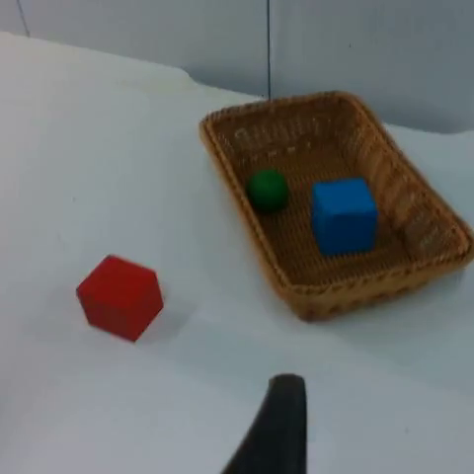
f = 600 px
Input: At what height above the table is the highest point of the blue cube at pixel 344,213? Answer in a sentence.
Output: It reaches 6.8 centimeters.
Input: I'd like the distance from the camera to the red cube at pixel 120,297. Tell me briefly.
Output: Approximately 49.3 centimeters.
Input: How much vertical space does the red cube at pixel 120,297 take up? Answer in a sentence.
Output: It's 4.9 centimeters tall.
